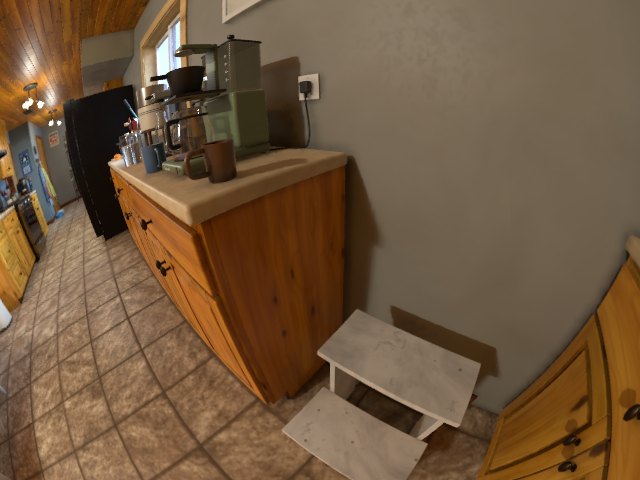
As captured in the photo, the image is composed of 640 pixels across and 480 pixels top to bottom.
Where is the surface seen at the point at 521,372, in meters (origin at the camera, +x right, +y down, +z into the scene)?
(0.709, 0.466, 0.557)

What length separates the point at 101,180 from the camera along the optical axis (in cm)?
193.2

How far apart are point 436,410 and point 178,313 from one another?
4.813 feet

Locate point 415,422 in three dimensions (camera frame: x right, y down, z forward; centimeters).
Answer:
(39.0, 74.6, 74.7)

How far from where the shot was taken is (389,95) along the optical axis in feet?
1.743

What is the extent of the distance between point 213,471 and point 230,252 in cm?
89.6

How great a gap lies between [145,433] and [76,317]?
1256mm

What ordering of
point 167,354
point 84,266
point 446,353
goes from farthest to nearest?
point 84,266, point 167,354, point 446,353

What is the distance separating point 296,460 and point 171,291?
3.241 ft

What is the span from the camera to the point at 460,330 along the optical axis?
2.235 feet

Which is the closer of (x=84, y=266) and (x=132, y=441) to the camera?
(x=132, y=441)

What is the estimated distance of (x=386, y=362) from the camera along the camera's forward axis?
532mm

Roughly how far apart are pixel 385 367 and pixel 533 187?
0.554 metres

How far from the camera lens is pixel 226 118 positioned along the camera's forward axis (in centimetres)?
59.8

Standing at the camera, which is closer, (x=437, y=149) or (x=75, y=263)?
(x=437, y=149)

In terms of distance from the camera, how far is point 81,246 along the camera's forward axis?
2.100 metres

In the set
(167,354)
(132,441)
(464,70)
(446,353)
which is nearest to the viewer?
(464,70)

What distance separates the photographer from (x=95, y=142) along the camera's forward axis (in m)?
1.725

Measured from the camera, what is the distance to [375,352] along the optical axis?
56.1cm

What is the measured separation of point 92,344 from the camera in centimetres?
98.5

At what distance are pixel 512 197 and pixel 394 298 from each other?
1.704 feet

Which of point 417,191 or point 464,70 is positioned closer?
point 464,70

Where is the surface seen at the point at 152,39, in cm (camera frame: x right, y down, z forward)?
(-150.8, -180.6, 128.1)
